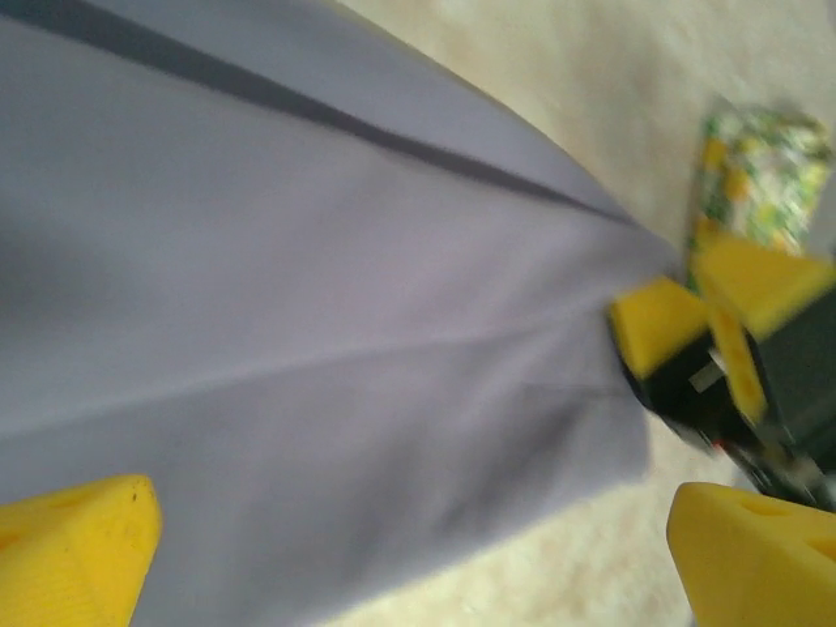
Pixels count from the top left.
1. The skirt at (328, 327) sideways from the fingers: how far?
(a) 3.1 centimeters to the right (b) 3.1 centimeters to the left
b
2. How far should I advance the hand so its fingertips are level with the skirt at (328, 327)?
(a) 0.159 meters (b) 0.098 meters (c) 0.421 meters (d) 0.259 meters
b
